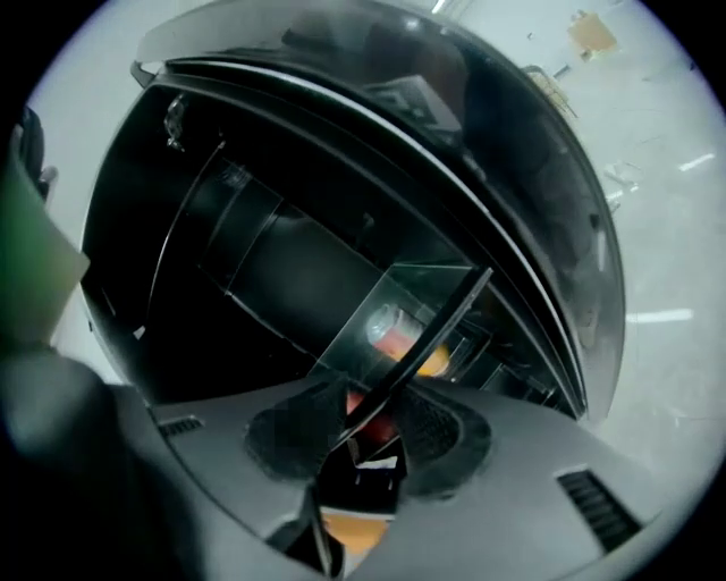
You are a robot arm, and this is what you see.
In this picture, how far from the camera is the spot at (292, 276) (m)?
0.367 m
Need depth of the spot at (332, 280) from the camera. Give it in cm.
37.4 cm
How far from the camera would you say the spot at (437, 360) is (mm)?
204 mm
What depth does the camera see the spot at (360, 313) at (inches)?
15.0 in
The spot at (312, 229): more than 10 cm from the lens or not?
yes
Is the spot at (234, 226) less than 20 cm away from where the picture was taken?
no
